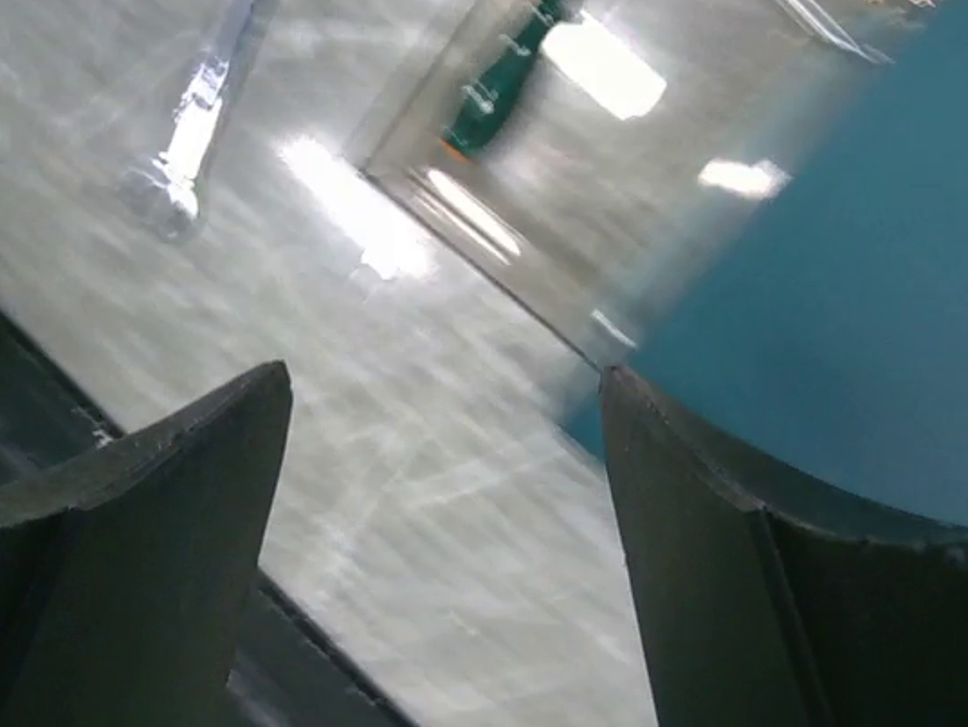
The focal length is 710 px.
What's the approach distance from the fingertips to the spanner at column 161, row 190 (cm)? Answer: It's 22.5 centimeters.
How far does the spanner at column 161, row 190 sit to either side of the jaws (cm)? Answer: It's 17.4 centimeters left.
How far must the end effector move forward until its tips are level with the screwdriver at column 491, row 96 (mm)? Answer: Around 220 millimeters to go.
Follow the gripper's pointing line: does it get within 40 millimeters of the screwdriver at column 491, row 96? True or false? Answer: false
